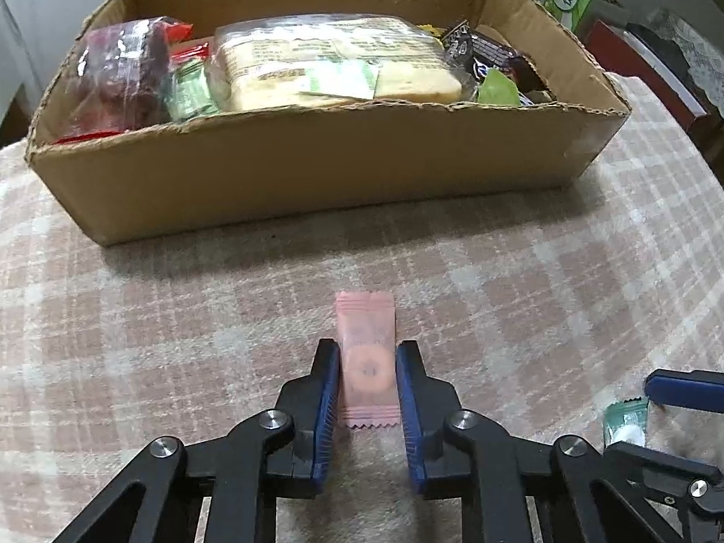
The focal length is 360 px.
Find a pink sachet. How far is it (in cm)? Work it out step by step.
Position in the image: (363, 314)
Endpoints: (365, 291), (370, 426)
Span in the image = sqrt((370 - 365)^2 + (426 - 291)^2) = 135 px
Real span ≈ 5.0 cm
Depth = focal length * real span / span in the image = 360 * 5.0 / 135 = 13.3 cm
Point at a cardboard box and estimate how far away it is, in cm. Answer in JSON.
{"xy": [226, 168], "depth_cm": 10.8}
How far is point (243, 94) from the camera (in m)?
0.13
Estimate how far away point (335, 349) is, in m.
0.12
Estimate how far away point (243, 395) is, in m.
0.12
